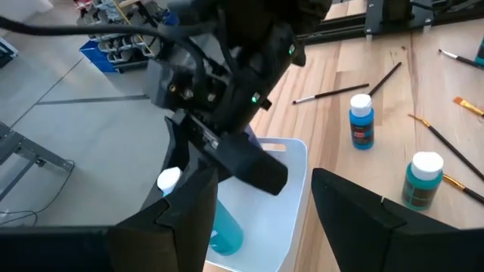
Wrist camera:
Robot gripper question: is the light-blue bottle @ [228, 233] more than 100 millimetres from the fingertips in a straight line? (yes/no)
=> Yes
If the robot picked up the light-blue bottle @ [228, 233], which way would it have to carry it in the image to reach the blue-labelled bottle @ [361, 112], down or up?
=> Up
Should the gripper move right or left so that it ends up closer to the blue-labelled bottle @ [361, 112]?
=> Right
